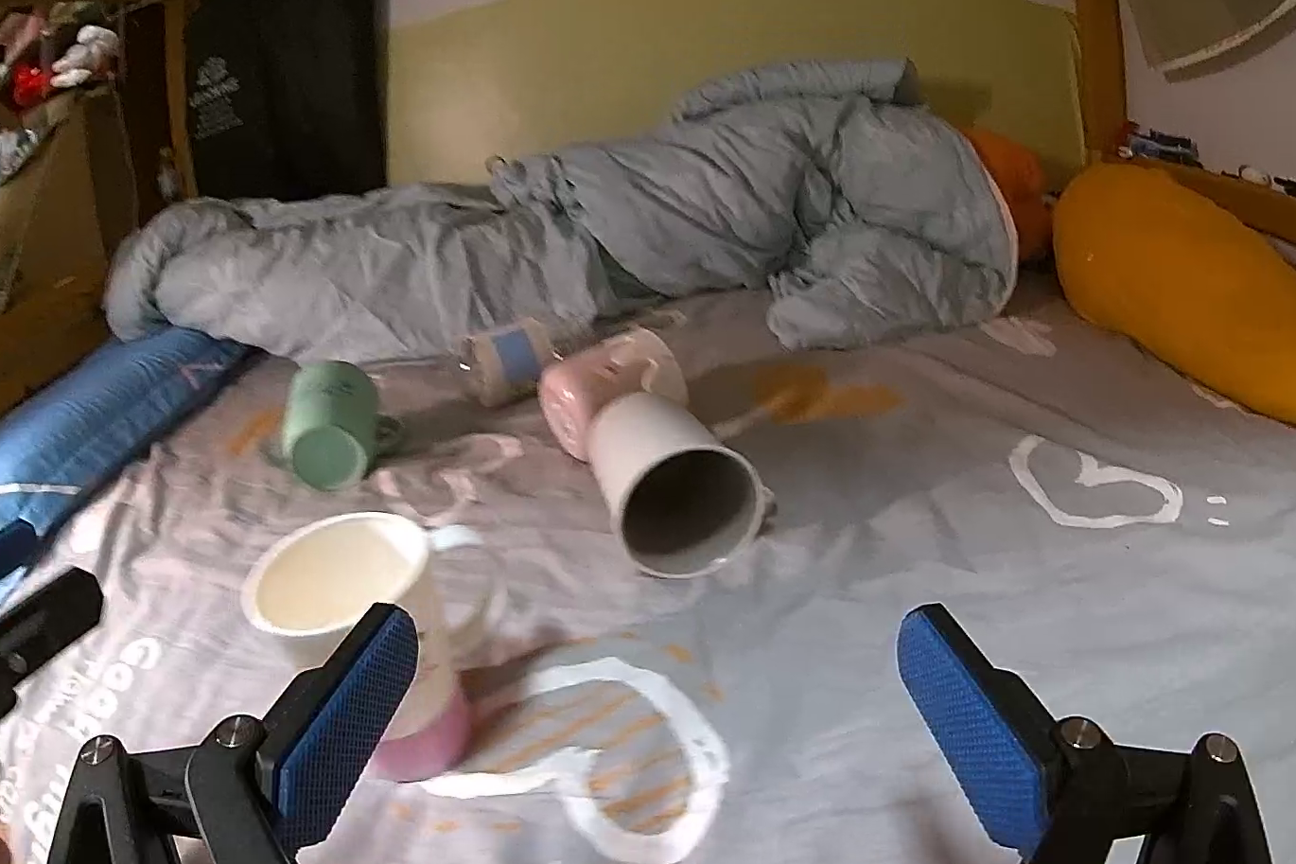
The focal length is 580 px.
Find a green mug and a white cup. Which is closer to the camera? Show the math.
Green mug: at (330, 439), depth ≈ 42.6 cm
White cup: at (683, 500), depth ≈ 37.9 cm
Comparison: 37.9 < 42.6
Answer: white cup
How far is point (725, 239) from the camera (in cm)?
74.5
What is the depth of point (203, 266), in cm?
61.7
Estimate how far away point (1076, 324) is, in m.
0.626
